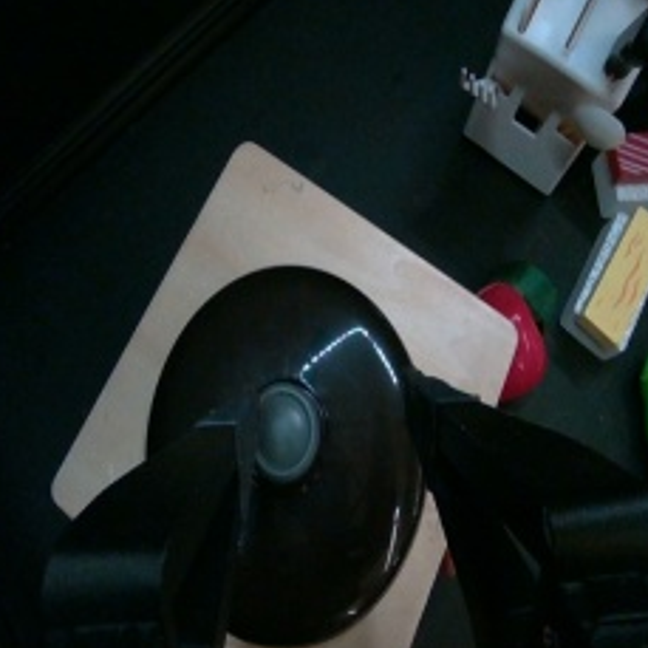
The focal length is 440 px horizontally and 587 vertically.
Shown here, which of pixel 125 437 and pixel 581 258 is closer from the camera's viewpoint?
pixel 125 437

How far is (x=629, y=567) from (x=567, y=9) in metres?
0.233

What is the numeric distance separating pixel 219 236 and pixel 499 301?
6.67 inches

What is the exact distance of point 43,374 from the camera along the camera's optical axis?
0.296m

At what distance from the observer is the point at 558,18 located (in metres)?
0.232

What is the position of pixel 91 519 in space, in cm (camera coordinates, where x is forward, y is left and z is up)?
(7.8, 4.2, -2.6)

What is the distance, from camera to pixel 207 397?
0.163m

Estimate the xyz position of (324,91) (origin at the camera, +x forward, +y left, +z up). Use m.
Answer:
(0.345, 0.000, 0.136)

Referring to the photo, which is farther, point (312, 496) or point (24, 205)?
point (24, 205)

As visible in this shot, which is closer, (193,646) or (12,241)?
(193,646)

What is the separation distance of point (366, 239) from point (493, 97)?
12.2cm

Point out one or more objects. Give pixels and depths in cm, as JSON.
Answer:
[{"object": "shiny black dome", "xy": [301, 459], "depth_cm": 14.4}, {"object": "wooden board", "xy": [202, 275], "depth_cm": 19.8}]

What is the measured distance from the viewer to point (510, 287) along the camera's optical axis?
0.902ft

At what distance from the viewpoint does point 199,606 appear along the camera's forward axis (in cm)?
10.1

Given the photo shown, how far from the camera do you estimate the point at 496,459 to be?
0.290 feet

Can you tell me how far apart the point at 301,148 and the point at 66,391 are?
8.33 inches

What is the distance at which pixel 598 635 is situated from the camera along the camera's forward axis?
67mm

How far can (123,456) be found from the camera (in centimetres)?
18.2
